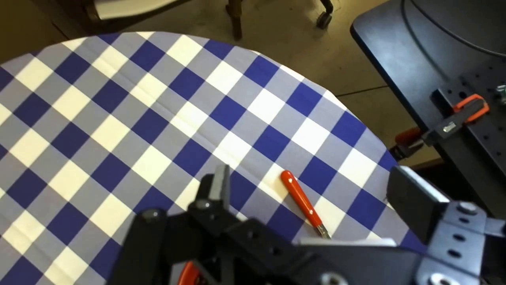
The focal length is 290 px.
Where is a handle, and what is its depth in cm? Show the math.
Location: (289, 180)
Endpoints: (283, 171), (317, 226)
Apparent span = sqrt((317 - 283)**2 + (226 - 171)**2) = 65 px
Physical span ~ 8.8 cm
Depth = focal length * physical span / apparent span = 290 * 8.8 / 65 = 39.3 cm
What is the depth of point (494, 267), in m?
0.115
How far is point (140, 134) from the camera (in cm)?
44.1
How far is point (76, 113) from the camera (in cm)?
44.9
